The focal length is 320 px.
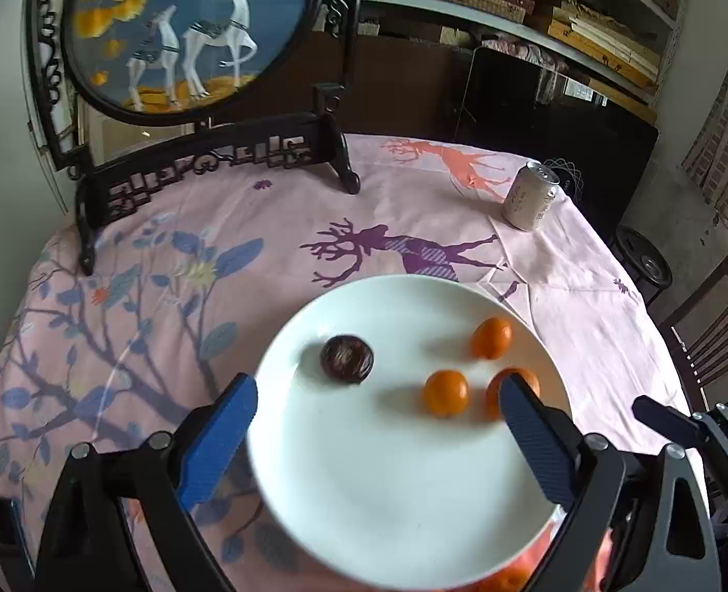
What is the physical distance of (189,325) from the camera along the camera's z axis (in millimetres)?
262

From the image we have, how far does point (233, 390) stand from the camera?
10.0cm

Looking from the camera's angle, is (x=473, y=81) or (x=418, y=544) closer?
(x=418, y=544)

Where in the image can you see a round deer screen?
(191, 35)

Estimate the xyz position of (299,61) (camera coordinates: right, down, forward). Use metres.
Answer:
(-0.216, -0.751, 0.810)

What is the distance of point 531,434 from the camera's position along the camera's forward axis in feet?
0.28

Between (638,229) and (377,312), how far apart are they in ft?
5.11

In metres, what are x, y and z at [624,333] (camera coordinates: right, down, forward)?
(0.331, 0.052, 0.306)

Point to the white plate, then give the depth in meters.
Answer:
[377,502], 0.191 meters

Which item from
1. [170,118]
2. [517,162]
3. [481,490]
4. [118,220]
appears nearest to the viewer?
[481,490]

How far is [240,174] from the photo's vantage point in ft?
1.36

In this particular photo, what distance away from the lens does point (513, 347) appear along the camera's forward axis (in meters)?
0.26

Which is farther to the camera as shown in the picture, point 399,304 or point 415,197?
point 415,197

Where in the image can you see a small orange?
(446, 393)

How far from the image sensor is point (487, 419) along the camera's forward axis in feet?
0.78

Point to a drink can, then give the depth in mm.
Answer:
(530, 196), 372 mm

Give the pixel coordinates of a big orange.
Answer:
(494,388)

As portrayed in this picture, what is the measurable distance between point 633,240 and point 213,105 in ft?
5.03

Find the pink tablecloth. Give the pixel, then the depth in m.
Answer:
(222, 248), 0.320 m

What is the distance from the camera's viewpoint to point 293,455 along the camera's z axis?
7.83 inches

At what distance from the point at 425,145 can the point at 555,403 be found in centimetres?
49.0

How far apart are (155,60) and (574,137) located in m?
1.28

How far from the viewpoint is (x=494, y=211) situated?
0.43 m
